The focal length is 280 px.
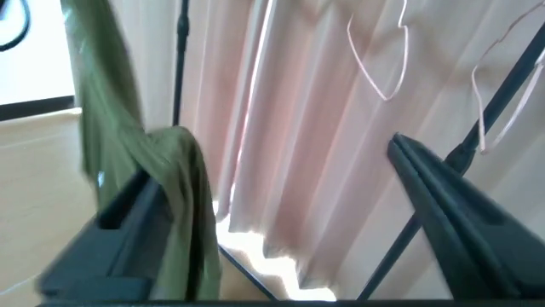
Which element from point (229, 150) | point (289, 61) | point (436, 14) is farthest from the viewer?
point (229, 150)

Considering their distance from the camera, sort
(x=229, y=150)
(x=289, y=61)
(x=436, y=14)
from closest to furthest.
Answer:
(x=436, y=14)
(x=289, y=61)
(x=229, y=150)

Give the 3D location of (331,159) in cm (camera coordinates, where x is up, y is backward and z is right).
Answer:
(-0.9, -74.6, 16.4)

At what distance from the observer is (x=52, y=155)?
1.284m

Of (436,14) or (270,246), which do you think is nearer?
(436,14)

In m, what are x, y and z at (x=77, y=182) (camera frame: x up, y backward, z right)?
(-0.114, -1.188, -0.842)

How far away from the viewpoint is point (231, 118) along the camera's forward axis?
34.04 inches

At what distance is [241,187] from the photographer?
3.141 feet

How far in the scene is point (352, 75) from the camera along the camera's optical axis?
629 millimetres

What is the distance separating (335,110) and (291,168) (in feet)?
0.701

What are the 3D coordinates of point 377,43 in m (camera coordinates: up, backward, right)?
(0.235, -0.578, 0.225)

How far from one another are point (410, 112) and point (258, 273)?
727mm

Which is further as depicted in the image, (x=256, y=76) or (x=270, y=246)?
(x=270, y=246)

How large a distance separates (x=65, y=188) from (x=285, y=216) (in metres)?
0.941

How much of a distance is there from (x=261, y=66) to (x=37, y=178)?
1.115 meters

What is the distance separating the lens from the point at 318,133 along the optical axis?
2.387 ft

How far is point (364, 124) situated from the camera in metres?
0.660

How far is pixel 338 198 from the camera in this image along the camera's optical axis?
2.564ft

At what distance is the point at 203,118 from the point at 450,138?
690 millimetres

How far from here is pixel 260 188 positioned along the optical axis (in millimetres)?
933

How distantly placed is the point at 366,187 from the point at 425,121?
0.218 meters

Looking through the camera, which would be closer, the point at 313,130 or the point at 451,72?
the point at 451,72

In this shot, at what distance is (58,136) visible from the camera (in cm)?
139.4
